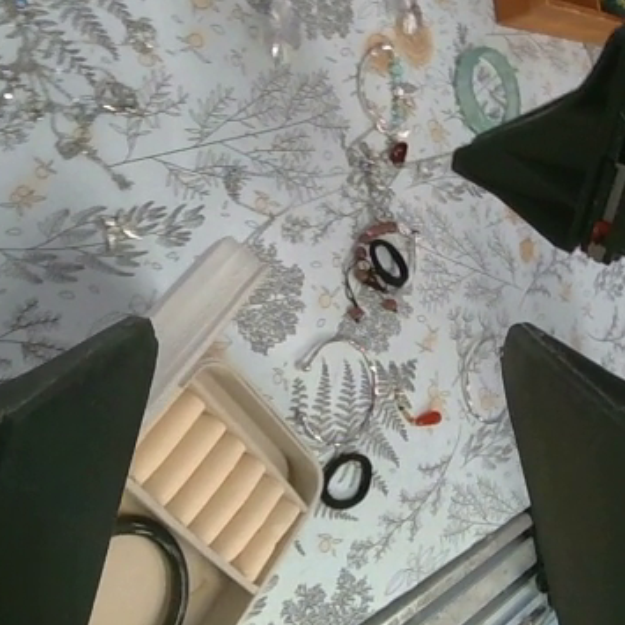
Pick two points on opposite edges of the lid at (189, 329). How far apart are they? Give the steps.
True size: about 2.2 cm
Edge pixels: (157, 305), (208, 344)
Size in pixels = sqrt((208 - 157)^2 + (344 - 305)^2) = 64 px
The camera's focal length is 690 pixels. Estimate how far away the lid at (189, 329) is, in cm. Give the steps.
Depth = focal length * true size / size in pixels = 690 * 2.2 / 64 = 23.7 cm
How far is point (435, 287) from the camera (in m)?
0.49
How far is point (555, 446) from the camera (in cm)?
11.3
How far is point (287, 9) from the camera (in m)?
0.41
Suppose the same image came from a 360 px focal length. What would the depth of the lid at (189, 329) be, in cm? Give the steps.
Depth = focal length * true size / size in pixels = 360 * 2.2 / 64 = 12.4 cm
